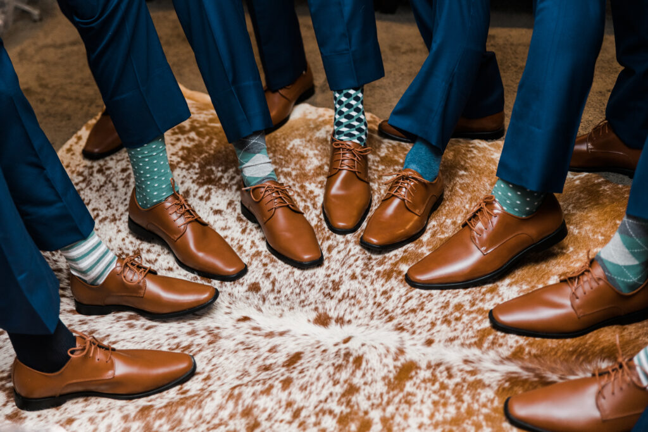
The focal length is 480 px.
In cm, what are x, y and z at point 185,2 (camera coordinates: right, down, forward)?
(-35, -54, 122)

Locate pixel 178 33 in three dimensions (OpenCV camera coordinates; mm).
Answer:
(-848, -1067, 2793)

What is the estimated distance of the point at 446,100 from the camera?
3.96 ft

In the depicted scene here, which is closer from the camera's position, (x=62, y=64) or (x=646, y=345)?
(x=646, y=345)

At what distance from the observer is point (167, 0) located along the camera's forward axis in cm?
317

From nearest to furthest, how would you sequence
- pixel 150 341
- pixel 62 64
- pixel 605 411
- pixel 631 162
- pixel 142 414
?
pixel 605 411 → pixel 142 414 → pixel 150 341 → pixel 631 162 → pixel 62 64

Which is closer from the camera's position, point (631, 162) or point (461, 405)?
point (461, 405)

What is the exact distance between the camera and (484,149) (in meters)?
1.45

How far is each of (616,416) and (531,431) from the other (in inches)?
5.1

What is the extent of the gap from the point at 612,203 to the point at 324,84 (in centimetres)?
139

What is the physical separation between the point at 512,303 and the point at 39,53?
9.43ft

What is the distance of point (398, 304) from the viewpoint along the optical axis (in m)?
1.09

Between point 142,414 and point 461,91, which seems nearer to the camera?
point 142,414

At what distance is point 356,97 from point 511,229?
0.56m

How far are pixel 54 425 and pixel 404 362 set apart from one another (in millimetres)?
664

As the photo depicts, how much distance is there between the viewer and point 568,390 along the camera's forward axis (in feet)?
2.59

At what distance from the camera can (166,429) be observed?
0.87 meters

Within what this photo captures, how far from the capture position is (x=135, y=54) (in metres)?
1.17

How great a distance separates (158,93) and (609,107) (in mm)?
1205

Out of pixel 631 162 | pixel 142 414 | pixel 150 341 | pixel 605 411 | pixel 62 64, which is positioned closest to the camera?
pixel 605 411

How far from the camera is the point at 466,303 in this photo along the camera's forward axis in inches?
40.9

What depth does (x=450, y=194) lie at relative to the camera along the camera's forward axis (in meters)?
1.33

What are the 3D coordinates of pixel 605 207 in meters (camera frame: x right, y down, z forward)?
(0.68, -0.02, 1.16)
